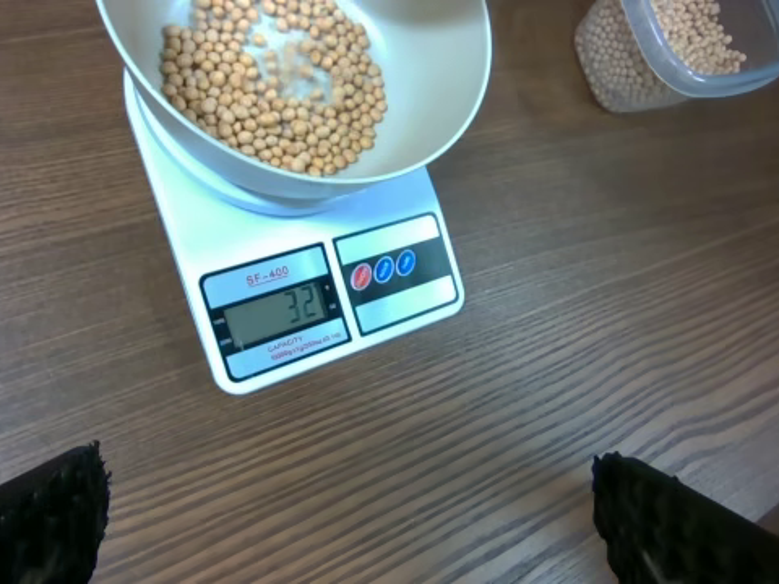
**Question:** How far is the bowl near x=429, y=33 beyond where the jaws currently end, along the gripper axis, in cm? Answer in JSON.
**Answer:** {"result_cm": 23.0}

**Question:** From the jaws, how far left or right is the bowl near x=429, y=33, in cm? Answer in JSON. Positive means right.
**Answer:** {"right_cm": 3.4}

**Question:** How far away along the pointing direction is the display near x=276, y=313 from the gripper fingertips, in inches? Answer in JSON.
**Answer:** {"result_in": 6.6}

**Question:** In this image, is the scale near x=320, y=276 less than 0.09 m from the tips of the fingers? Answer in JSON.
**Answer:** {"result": false}

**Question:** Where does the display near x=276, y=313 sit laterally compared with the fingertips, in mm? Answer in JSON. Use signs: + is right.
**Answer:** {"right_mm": -44}

